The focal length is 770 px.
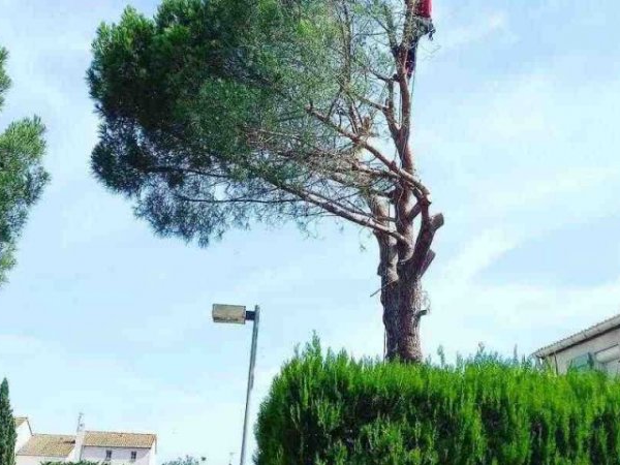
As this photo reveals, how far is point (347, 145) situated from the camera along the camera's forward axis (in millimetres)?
10094

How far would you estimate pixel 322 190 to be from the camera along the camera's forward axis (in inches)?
408

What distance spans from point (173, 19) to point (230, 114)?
2.81 metres

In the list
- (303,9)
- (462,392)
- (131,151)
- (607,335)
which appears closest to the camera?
(462,392)

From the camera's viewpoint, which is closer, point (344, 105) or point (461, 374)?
point (461, 374)

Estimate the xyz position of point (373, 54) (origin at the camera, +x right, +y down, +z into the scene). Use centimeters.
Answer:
(77, -217, 940)

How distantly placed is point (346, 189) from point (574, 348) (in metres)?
6.94

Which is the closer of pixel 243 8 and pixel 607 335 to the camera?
pixel 243 8

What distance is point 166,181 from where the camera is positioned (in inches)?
458

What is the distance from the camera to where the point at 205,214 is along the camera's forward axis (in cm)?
1147

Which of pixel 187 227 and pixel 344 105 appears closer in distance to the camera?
pixel 344 105

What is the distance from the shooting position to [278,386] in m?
5.24

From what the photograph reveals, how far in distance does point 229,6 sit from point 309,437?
630cm

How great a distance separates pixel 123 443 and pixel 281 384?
183 ft

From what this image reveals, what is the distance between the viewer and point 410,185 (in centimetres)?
962

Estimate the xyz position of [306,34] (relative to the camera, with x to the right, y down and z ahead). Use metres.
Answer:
(-0.04, -2.29, 8.96)

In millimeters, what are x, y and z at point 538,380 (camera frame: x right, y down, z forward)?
(1623, 1051, 5457)

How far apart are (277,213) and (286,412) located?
18.4 ft

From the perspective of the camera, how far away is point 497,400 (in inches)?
202

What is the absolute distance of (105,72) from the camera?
11311 mm

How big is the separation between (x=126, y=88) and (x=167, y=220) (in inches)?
80.2

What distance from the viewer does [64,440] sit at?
58015 mm

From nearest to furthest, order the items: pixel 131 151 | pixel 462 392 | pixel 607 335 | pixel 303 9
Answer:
pixel 462 392, pixel 303 9, pixel 131 151, pixel 607 335
